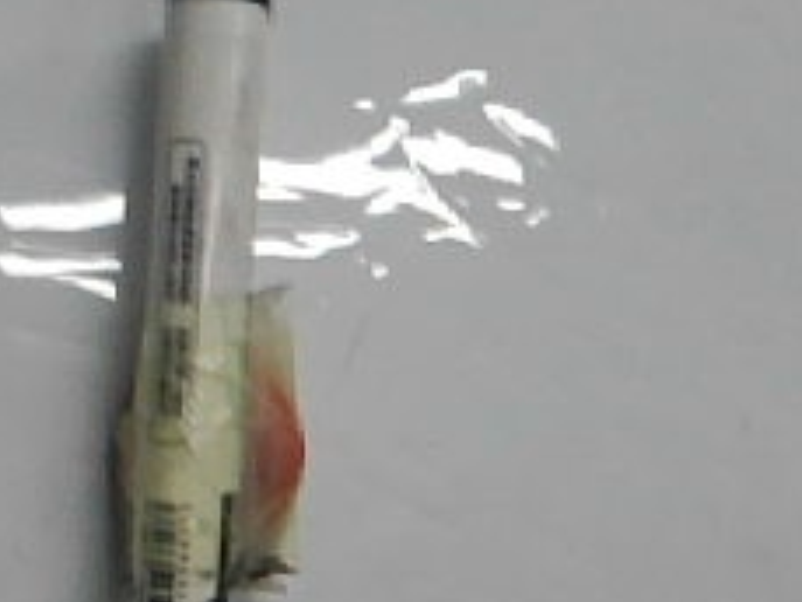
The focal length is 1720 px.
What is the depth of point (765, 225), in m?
0.291
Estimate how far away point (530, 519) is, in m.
0.291
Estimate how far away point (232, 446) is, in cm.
25.2
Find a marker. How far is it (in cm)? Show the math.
Location: (183, 418)
Endpoints: (134, 399), (243, 405)
Apparent size = √((243 - 134)² + (405 - 399)²) = 109 px
Physical size ≈ 1.6 cm
Depth = focal length · physical size / apparent size = 1720 · 1.6 / 109 = 25.2 cm
